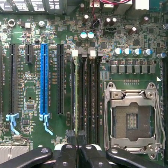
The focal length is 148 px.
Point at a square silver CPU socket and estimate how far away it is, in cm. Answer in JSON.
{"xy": [134, 117], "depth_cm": 19.8}
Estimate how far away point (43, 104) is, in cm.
19.1
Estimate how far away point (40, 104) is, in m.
0.190
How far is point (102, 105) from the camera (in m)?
0.199
